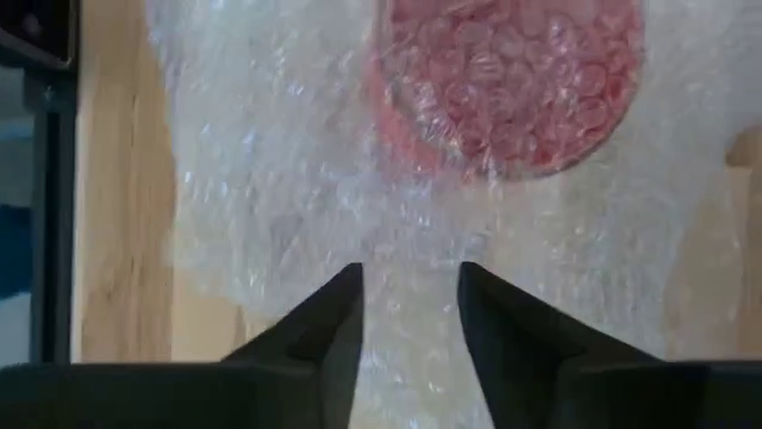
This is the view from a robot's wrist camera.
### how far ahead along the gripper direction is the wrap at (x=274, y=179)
around 10.8 centimeters

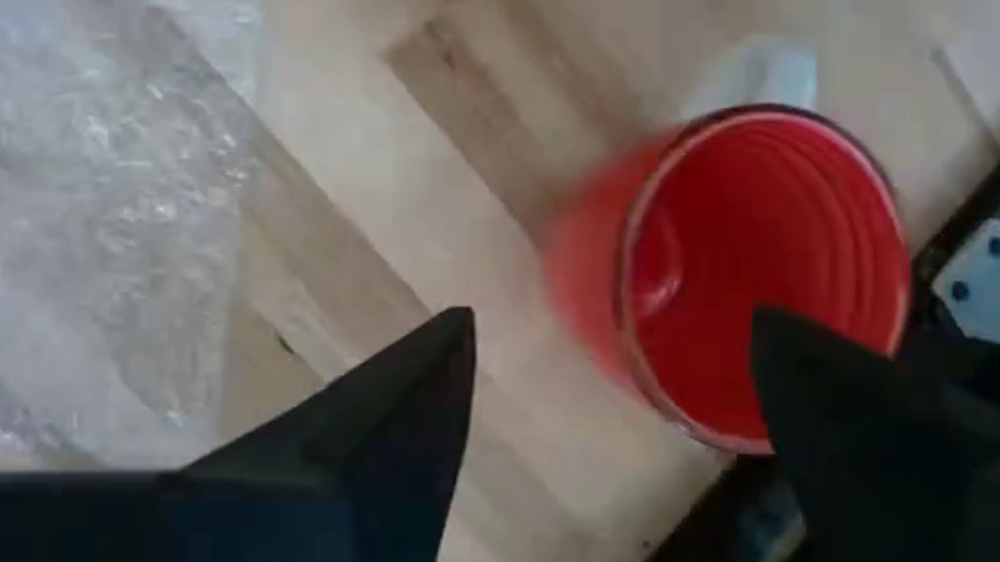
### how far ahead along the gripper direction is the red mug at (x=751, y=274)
around 10.4 centimeters

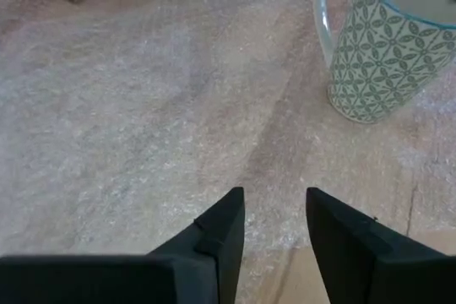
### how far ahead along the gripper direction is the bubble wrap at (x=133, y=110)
around 14.5 centimeters

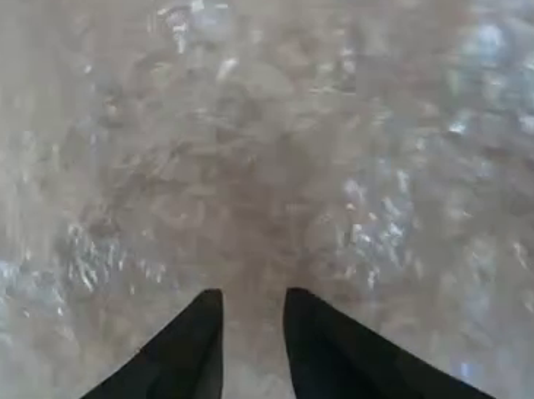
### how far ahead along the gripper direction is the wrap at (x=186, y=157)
around 1.8 centimeters

